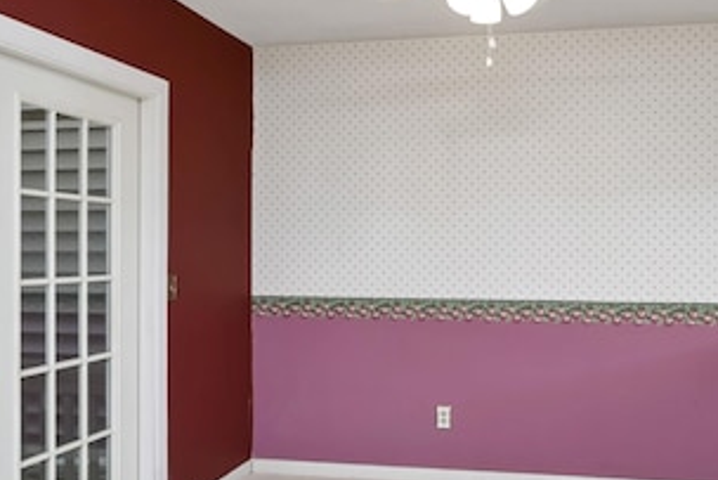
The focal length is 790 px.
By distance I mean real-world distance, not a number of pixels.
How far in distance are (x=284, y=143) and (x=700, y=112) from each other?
2235 mm

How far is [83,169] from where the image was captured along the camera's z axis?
319cm

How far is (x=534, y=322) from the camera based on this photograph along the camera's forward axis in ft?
13.4

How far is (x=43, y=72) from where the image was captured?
2919 millimetres

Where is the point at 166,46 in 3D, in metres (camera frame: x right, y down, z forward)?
(-0.85, -0.87, 3.66)

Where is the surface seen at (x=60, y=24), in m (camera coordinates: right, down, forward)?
(-1.06, -0.77, 2.95)

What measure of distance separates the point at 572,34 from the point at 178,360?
2567 millimetres

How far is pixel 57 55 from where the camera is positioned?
114 inches

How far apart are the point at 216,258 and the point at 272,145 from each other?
783mm

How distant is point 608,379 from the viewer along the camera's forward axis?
13.0 ft

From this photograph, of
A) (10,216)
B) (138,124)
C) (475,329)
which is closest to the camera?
(10,216)

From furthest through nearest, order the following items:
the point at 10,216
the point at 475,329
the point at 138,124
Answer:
1. the point at 475,329
2. the point at 138,124
3. the point at 10,216

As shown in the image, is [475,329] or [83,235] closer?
[83,235]

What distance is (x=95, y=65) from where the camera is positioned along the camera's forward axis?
3.12 metres

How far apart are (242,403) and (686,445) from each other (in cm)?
237

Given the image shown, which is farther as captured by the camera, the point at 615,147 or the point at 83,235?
the point at 615,147

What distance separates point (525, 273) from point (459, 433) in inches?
36.9

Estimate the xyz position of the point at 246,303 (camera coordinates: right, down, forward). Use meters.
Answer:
(-0.62, 0.36, 4.50)

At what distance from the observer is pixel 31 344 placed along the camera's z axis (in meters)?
2.89

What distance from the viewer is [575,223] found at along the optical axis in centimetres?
404

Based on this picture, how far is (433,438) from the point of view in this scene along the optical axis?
423 centimetres

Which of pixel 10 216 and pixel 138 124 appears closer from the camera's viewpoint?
pixel 10 216

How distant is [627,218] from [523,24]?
44.1 inches
